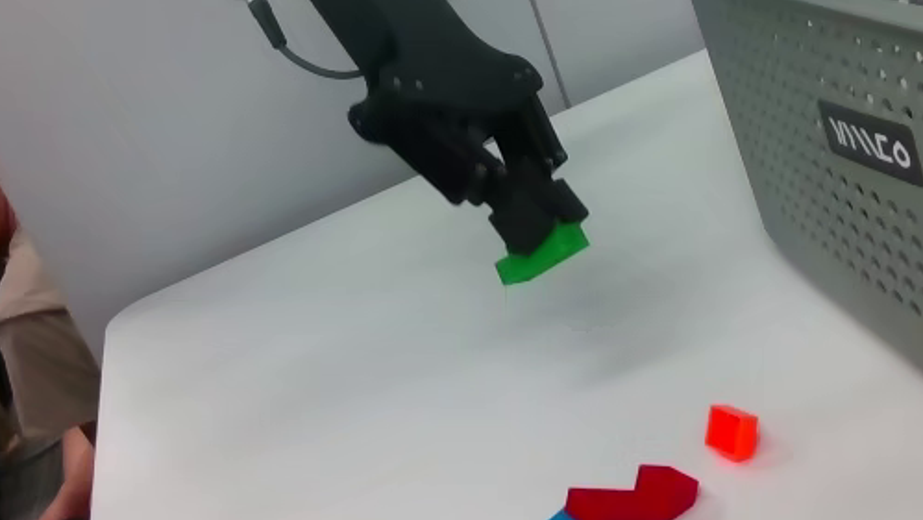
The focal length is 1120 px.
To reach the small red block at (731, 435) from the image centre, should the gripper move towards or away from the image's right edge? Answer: towards
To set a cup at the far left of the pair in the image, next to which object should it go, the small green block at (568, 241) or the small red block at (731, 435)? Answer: the small green block
